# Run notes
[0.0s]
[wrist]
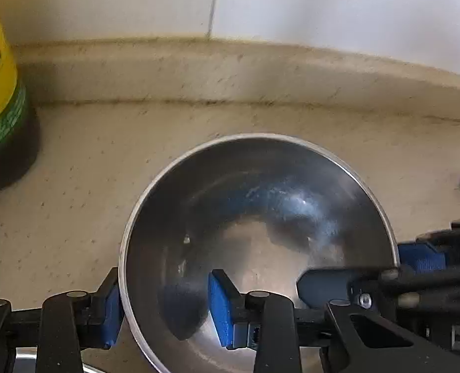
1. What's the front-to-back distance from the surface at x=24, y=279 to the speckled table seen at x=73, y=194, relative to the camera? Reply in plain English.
28 millimetres.
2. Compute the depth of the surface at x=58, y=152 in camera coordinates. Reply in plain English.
About 204 millimetres.
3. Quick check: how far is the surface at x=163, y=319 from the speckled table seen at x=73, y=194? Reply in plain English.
98 millimetres or so.
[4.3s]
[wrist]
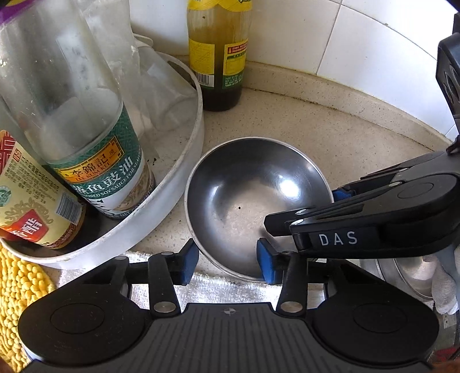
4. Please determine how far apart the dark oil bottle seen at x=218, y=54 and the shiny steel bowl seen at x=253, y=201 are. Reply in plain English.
approx 154 millimetres
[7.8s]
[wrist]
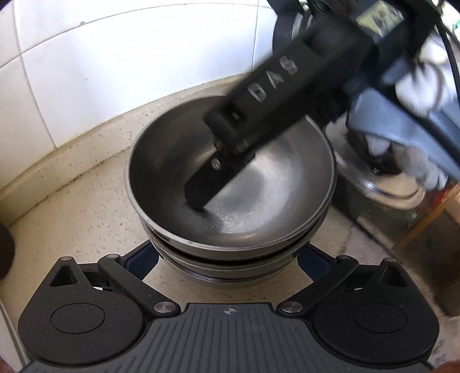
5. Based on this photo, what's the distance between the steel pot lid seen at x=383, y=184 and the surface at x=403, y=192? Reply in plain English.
Roughly 40 millimetres.
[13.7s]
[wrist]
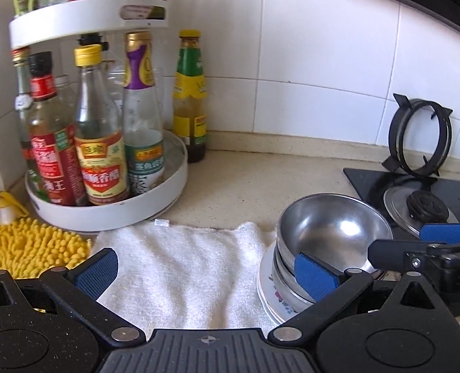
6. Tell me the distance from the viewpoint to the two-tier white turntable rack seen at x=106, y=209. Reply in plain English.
It's roughly 338 millimetres from the lens.
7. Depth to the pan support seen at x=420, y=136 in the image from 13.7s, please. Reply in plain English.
I'd estimate 596 millimetres.
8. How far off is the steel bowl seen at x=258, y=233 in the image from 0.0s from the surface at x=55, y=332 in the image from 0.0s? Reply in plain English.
~106 millimetres
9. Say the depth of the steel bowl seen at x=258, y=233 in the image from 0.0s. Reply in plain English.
About 164 millimetres.
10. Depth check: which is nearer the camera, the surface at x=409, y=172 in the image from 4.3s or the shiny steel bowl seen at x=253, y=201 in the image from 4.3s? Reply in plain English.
I'd say the surface at x=409, y=172 in the image from 4.3s.
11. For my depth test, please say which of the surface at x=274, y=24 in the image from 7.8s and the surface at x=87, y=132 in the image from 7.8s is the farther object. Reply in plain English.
Looks like the surface at x=274, y=24 in the image from 7.8s.
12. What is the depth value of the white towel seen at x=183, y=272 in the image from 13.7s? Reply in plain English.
Depth: 317 millimetres.
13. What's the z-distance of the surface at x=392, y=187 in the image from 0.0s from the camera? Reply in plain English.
That's 236 millimetres.
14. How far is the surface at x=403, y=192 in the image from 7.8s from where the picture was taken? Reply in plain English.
209 millimetres, roughly.
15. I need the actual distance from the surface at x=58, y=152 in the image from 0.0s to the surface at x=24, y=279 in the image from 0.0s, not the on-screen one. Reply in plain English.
My estimate is 79 millimetres.
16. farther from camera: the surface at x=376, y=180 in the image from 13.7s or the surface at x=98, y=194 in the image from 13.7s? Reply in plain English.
The surface at x=376, y=180 in the image from 13.7s lies farther out.
